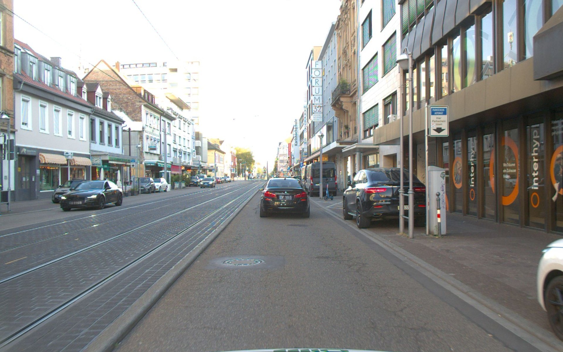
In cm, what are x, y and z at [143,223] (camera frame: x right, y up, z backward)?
(-463, -155, -1534)

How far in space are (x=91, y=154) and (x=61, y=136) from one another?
600 cm

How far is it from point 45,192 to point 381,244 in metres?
30.2

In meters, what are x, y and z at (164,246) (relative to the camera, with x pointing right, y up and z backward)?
(-2.57, -1.49, -10.00)

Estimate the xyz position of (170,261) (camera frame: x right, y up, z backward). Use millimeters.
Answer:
(-2026, -1473, -8292)

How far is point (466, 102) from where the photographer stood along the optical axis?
13056mm

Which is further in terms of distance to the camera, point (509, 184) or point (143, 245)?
point (509, 184)

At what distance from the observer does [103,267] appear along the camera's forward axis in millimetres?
7857

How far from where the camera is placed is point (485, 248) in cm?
1017

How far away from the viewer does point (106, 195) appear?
24.4m

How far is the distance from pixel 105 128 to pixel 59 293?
43.3 meters

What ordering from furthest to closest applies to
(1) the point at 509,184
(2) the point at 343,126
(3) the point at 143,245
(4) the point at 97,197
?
(2) the point at 343,126 > (4) the point at 97,197 > (1) the point at 509,184 > (3) the point at 143,245

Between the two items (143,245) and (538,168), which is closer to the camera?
(143,245)

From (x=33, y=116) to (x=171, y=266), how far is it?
29654 mm

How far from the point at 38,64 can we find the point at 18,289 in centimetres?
3382

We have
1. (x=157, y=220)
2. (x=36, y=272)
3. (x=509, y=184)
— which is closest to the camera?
(x=36, y=272)

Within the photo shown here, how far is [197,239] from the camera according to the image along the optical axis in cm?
1118

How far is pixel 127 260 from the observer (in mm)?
8421

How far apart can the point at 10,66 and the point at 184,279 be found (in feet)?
93.8

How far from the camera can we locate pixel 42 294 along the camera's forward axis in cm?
607

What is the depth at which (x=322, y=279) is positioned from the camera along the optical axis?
7.18m

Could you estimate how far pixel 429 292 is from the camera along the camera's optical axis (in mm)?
6473

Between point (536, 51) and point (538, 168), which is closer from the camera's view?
point (536, 51)
